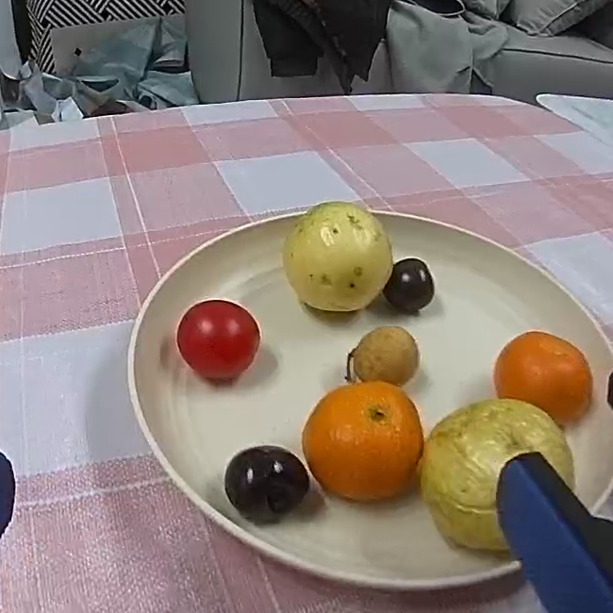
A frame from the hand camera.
### Does the red tomato at (214,337) span more than 3 inches in width?
(A) Yes
(B) No
(B) No

### In camera-relative terms, what left/right, up/down and forward/back movement carries the cream plate at (492,294) to the position of the dark round fruit at (267,482)?
(A) right by 4 inches, up by 2 inches, back by 4 inches
(B) left by 4 inches, up by 2 inches, back by 4 inches
(C) right by 4 inches, down by 2 inches, back by 4 inches
(D) left by 4 inches, down by 2 inches, back by 4 inches
(D) left by 4 inches, down by 2 inches, back by 4 inches

### quick one: does the red tomato at (214,337) move right or left to get to the small brown fruit at (388,354)?
(A) left
(B) right
(B) right

### If the robot picked up the dark round fruit at (267,482) and carried it over to the red tomato at (214,337), would it move up or down in the image?
(A) down
(B) up
(B) up

